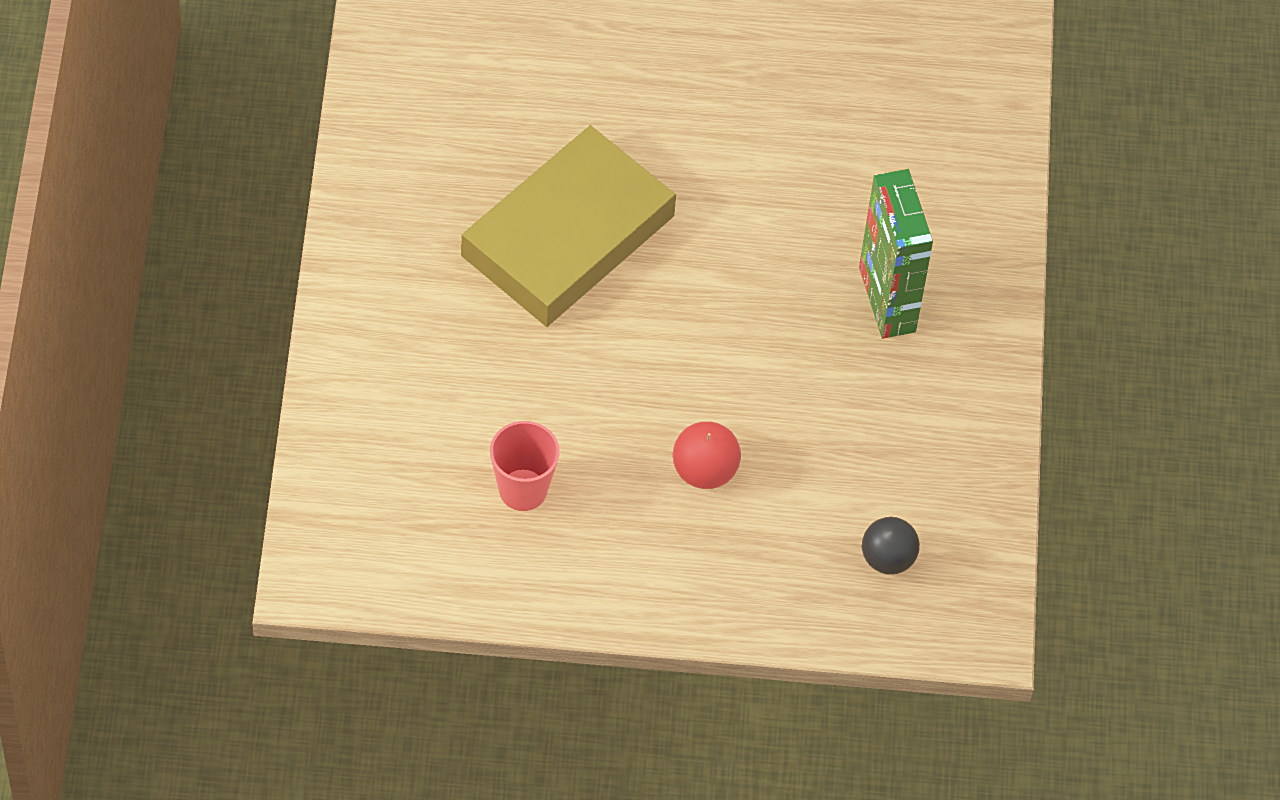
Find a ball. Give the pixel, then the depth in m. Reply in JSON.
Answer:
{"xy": [890, 545], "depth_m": 4.164}

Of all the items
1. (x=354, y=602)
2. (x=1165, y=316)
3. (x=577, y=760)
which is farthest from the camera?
(x=1165, y=316)

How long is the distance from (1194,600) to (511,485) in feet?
3.59

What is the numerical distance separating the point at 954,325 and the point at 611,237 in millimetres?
360

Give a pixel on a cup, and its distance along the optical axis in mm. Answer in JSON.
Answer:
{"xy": [524, 463], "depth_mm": 4238}

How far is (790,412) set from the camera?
4.30m

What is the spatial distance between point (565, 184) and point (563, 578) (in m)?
0.43

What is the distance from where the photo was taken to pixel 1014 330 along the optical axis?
435.7 centimetres

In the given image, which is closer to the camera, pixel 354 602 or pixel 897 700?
pixel 354 602

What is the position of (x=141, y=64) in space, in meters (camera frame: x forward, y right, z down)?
(4.924, -0.572, -0.385)

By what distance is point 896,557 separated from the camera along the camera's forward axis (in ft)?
13.67

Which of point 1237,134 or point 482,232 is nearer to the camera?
point 482,232

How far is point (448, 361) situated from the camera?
14.141 ft

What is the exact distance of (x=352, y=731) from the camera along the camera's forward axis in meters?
4.81

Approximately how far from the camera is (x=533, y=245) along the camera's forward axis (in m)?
4.33

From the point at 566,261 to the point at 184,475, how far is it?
81.6 centimetres

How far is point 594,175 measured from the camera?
438.0 centimetres

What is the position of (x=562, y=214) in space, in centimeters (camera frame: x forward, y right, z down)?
(435.5, -7.9, -18.8)

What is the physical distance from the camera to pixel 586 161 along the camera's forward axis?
4.39 m
